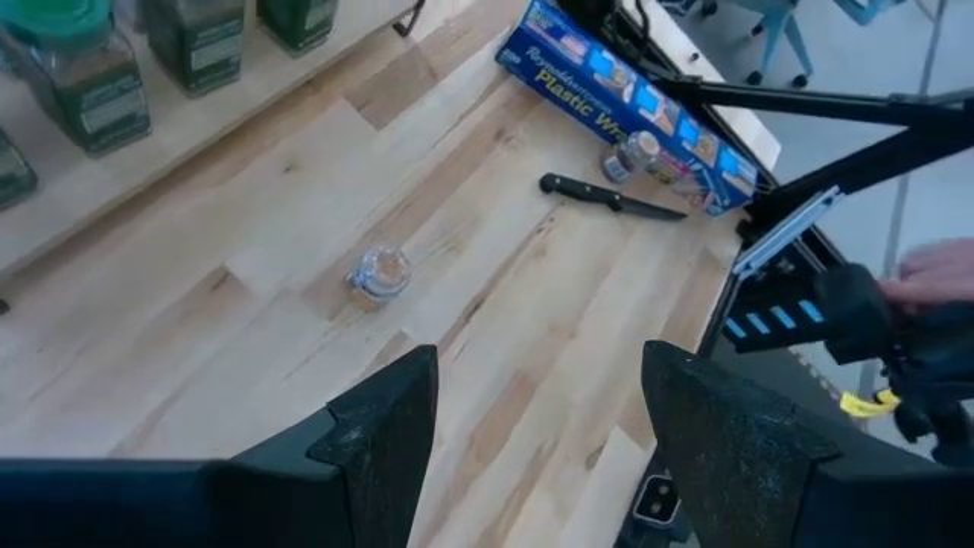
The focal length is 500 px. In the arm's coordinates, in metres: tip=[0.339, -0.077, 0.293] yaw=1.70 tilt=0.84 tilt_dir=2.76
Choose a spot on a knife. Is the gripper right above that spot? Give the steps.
Knife: pixel (569, 187)
Going straight down, the gripper lands at: (309, 433)
Gap right in the picture ≈ 0.231 m
Gap up in the picture ≈ 0.253 m
Picture right, in the arm's axes = (cos(yaw), sin(yaw)) = (cos(1.70), sin(1.70)) = (-0.129, 0.992)
Picture up, in the arm's axes = (-sin(yaw), cos(yaw)) = (-0.992, -0.129)
Move = gap right * picture right + gap up * picture up = 0.231 * (-0.129, 0.992) + 0.253 * (-0.992, -0.129) = (-0.281, 0.197) m
Target = tip + move = (0.339, -0.077) + (-0.281, 0.197) = (0.058, 0.120) m
Distance to move = sqrt((-0.281)^2 + 0.197^2) = 0.343 m
Lined up (within 0.02 m)? 0.343 >= 0.02, so no
